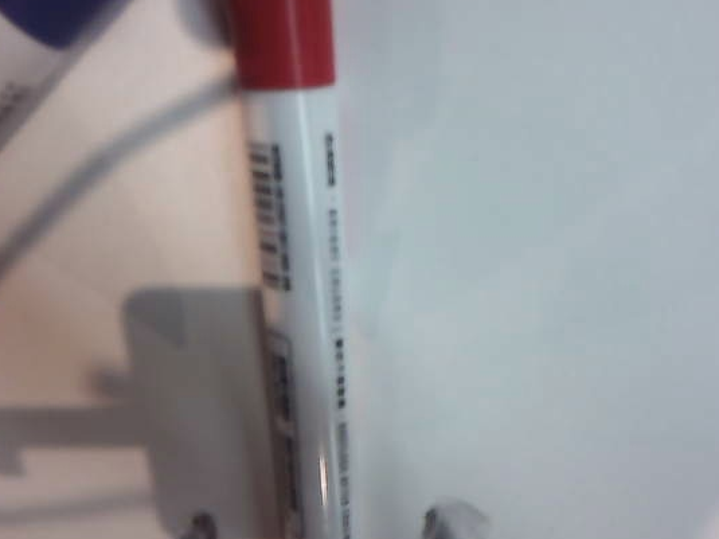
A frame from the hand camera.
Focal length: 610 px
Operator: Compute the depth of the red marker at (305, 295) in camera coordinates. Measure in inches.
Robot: 4.3 inches
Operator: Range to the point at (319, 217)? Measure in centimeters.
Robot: 10.5 centimeters
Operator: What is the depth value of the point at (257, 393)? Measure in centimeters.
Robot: 12.8 centimeters
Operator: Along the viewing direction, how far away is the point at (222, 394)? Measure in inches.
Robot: 5.0 inches
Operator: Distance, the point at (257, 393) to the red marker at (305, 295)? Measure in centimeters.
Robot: 3.0 centimeters
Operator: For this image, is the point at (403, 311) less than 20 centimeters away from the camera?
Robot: yes
